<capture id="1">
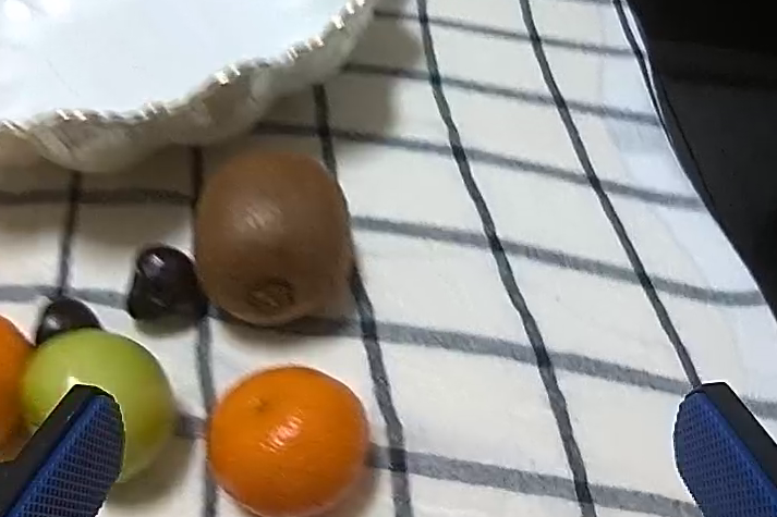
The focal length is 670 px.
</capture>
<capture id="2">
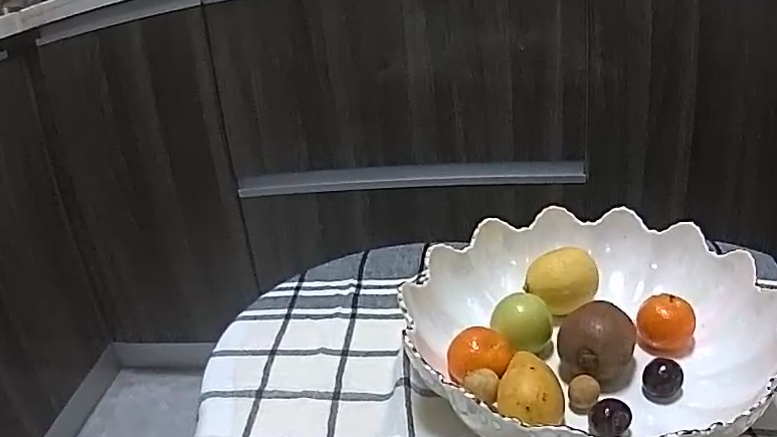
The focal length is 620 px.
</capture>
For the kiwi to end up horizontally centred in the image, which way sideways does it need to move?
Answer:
left
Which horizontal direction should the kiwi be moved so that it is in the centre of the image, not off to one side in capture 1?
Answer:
right
